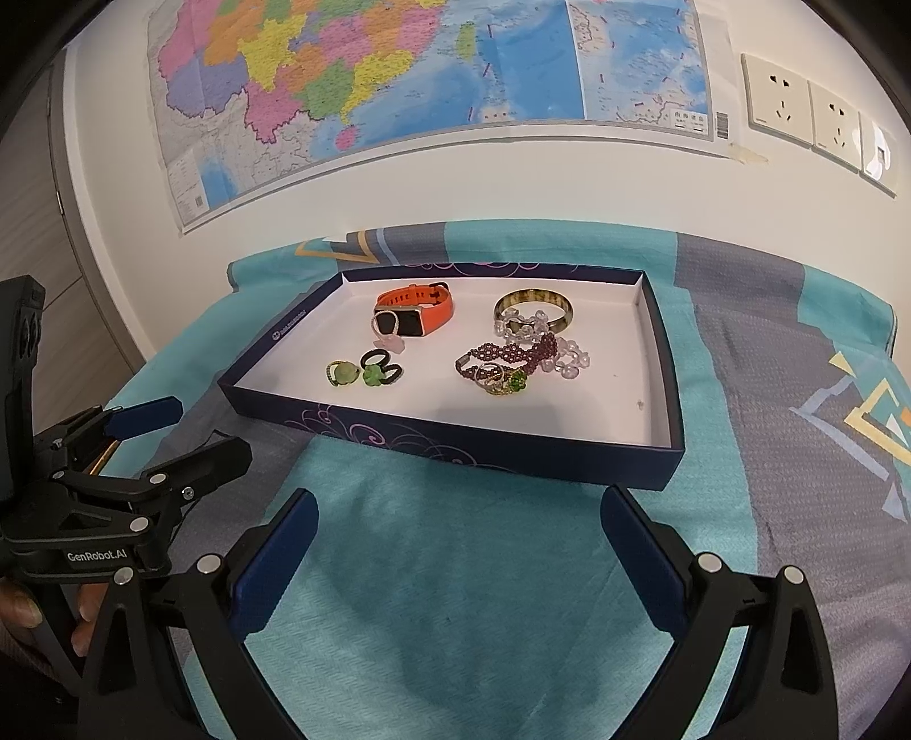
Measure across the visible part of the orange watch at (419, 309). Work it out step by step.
Physical size ≈ 6.3 cm
Endpoints: (373, 312), (453, 308)
Size in pixels = √((453 - 373)² + (312 - 308)²) = 80 px
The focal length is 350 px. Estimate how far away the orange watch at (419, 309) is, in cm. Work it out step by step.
Depth = focal length · physical size / size in pixels = 350 · 6.3 / 80 = 27.6 cm
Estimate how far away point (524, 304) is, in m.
0.28
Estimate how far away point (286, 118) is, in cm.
31.9
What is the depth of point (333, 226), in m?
0.42
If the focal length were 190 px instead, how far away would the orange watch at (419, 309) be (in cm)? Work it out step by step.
Depth = focal length · physical size / size in pixels = 190 · 6.3 / 80 = 15.0 cm
